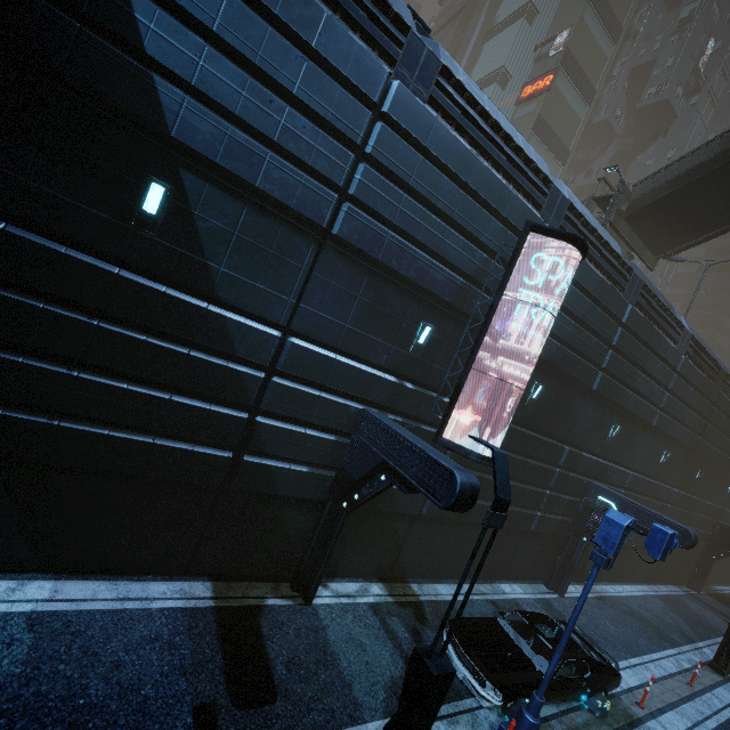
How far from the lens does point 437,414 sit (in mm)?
10500

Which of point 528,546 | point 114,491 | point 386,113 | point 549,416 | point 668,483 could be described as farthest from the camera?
point 668,483

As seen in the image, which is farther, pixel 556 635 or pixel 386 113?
pixel 556 635

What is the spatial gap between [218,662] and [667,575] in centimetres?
2894

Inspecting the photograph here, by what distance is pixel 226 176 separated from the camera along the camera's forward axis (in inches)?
268

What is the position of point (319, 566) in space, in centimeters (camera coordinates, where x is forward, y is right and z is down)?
(891, -110, 492)

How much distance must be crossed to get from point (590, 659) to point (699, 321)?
64458mm

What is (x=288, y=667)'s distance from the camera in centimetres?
711

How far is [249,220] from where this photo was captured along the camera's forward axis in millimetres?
7230

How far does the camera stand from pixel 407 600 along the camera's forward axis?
35.2 feet

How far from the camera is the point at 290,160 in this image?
7.27 m

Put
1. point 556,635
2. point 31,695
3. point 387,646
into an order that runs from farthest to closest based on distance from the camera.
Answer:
point 556,635 → point 387,646 → point 31,695

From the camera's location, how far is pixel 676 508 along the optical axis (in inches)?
830

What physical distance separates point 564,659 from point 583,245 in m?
10.5

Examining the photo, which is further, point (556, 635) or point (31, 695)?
point (556, 635)

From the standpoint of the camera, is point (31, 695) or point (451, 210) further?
point (451, 210)

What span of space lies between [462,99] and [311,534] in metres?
11.6

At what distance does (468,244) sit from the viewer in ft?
31.7

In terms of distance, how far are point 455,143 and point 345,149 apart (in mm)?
2990

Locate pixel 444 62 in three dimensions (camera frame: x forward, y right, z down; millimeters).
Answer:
(8758, 1902, -7266)

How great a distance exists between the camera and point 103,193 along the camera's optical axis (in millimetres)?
6090

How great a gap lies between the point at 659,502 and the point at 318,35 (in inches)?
990

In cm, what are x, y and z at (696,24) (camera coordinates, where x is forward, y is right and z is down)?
(3722, 3379, -3472)
